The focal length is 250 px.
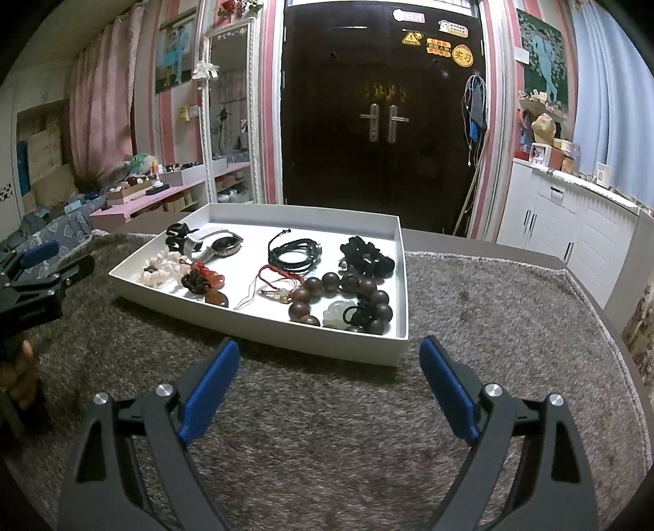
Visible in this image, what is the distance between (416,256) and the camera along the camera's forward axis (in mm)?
334

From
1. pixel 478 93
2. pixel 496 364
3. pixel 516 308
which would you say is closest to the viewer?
pixel 496 364

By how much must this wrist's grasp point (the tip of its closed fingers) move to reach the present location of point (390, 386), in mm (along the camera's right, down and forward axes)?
(45, 51, 38)

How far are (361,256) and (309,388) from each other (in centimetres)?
16.5

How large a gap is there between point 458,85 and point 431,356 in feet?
6.226

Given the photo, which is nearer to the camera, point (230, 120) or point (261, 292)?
point (261, 292)

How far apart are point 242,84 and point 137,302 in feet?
5.552

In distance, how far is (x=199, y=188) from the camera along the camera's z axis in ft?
5.044

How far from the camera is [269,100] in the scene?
1393 mm

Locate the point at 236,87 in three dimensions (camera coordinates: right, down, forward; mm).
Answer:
(-620, -1234, 1302)

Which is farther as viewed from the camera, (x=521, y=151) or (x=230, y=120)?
(x=230, y=120)

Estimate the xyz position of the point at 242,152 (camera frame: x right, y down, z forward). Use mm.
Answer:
(-699, -946, 1825)

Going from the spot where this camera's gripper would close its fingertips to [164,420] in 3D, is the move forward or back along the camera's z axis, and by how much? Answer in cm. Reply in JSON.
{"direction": "back", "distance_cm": 7.8}

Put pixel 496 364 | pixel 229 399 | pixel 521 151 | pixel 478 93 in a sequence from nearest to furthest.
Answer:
pixel 229 399 → pixel 496 364 → pixel 521 151 → pixel 478 93

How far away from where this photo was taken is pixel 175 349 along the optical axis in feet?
0.605

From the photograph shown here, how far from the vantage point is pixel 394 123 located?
146.0 cm

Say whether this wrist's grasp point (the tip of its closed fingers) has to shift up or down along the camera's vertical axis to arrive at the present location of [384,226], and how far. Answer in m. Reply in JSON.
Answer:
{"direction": "up", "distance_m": 0.100}

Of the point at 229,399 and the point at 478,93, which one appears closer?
the point at 229,399

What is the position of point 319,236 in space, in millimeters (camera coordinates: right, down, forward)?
(-13, -48, 375)

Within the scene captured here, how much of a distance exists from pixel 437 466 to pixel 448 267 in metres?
0.254

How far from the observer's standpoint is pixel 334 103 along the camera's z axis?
4.824ft

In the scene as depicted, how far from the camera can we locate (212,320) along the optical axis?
0.197 metres

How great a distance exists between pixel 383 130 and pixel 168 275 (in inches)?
65.79

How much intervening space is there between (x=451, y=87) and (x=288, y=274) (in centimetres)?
179.4

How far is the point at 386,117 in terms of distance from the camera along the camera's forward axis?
4.755ft

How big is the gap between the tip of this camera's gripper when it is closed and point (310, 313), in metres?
0.093

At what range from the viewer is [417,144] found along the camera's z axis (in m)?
1.499
